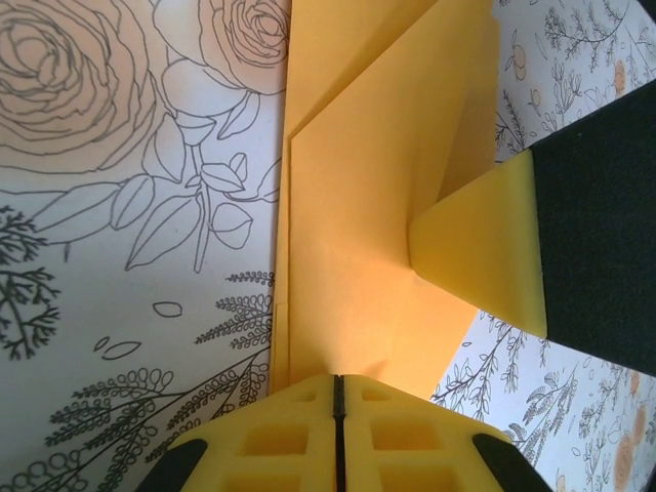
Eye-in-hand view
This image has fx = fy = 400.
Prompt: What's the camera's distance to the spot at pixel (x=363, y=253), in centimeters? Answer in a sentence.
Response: From the lens, the spot at pixel (x=363, y=253) is about 10.3 cm away.

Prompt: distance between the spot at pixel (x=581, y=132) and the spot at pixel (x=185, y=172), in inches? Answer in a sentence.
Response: As the crow flies, the spot at pixel (x=581, y=132) to the spot at pixel (x=185, y=172) is 2.9 in.

